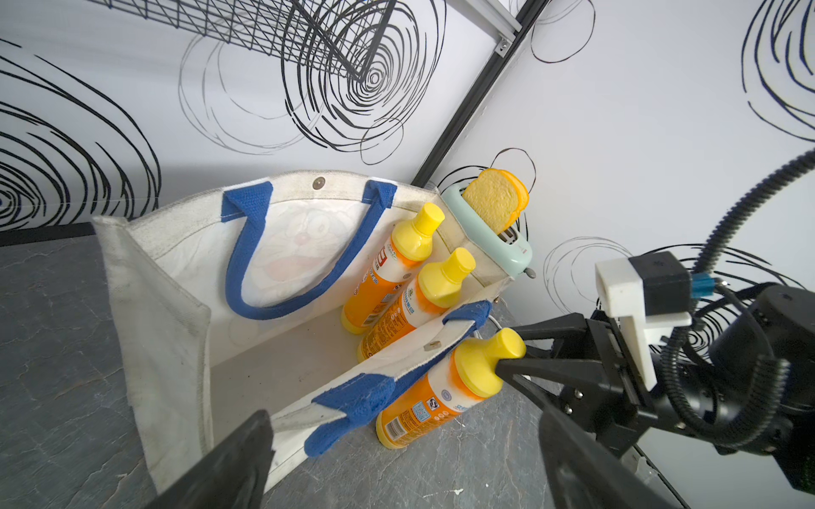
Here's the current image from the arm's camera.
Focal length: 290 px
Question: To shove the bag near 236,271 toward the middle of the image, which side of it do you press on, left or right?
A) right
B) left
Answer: B

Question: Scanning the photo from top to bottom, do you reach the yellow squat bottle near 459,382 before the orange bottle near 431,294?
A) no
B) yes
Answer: A

